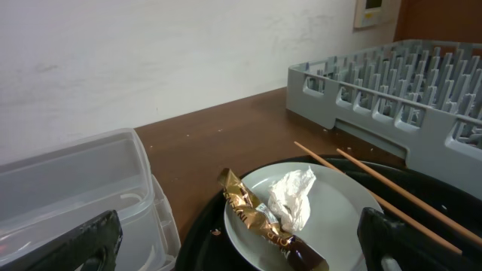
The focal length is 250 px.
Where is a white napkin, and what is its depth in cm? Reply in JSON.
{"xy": [290, 189], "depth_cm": 29.9}
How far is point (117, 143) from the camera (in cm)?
34.6
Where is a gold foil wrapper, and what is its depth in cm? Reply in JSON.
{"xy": [254, 214], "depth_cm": 28.4}
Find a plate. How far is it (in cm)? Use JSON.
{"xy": [339, 196], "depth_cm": 33.7}
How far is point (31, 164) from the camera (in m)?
0.32
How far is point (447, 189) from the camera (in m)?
0.32
